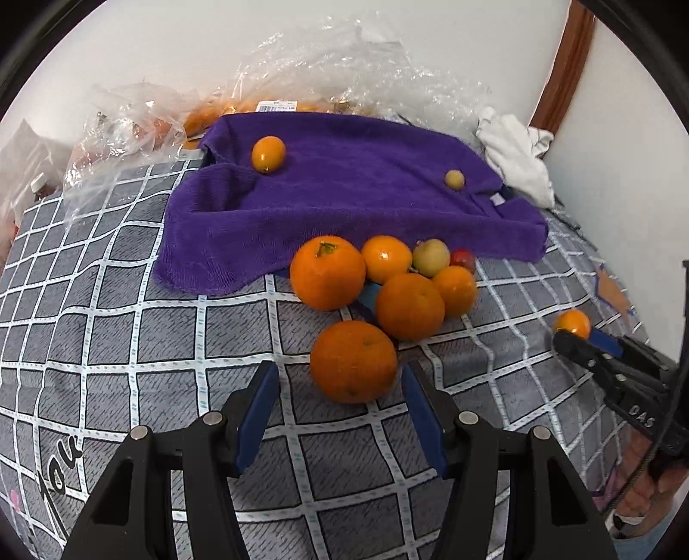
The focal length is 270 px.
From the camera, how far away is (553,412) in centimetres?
13.2

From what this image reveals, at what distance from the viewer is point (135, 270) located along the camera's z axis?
14.0 cm

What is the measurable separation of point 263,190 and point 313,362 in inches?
6.14

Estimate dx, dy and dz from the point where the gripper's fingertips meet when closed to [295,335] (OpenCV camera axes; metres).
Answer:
(-0.024, -0.015, 0.009)

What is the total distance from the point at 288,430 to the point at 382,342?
0.198 feet

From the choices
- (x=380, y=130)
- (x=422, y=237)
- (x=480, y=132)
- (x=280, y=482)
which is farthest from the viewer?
(x=480, y=132)

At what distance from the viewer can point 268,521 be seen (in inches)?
3.18

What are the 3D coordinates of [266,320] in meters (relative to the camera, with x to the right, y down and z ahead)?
(-0.041, 0.012, 0.142)

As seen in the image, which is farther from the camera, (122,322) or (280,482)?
(122,322)

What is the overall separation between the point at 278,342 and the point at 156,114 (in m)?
0.314

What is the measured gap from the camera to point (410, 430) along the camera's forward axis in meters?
0.120

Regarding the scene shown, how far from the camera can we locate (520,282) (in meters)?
0.206

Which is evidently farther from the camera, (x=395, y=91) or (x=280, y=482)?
(x=395, y=91)

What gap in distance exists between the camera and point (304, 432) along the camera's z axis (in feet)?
0.362

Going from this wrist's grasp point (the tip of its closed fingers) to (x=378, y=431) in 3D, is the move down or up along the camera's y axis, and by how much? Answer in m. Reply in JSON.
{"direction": "down", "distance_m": 0.031}

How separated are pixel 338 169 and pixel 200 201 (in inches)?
5.76

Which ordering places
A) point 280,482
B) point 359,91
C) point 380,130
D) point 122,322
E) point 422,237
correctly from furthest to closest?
point 359,91 > point 380,130 > point 422,237 > point 122,322 > point 280,482

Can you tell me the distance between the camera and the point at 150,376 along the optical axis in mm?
108

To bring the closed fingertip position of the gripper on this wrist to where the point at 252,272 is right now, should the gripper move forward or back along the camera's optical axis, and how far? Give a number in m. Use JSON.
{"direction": "forward", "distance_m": 0.020}

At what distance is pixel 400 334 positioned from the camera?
13.9 cm

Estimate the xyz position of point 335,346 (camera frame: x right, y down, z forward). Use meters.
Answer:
(-0.002, 0.021, 0.114)

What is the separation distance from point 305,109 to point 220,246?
0.291 metres

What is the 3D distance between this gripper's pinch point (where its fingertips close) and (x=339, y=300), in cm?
3.5

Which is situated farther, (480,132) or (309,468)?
(480,132)

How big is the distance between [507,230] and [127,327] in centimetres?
29.9

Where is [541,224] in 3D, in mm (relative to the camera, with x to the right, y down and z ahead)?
(216, -80, 216)

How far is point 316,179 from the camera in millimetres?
224
